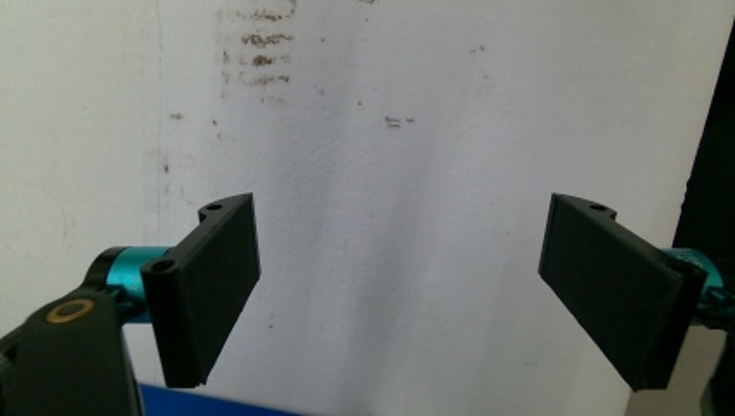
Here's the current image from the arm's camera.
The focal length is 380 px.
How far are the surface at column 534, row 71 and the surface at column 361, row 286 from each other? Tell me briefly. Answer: They're about 15.3 centimetres apart.
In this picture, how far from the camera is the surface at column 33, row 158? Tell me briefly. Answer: Roughly 22.8 centimetres.
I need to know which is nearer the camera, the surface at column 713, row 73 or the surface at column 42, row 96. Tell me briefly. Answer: That would be the surface at column 713, row 73.
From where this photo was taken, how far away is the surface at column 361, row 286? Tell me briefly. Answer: Its depth is about 22.5 centimetres.
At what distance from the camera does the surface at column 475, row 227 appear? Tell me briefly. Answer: I'd say 21.4 centimetres.
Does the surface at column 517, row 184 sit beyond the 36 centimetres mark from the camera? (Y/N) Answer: N
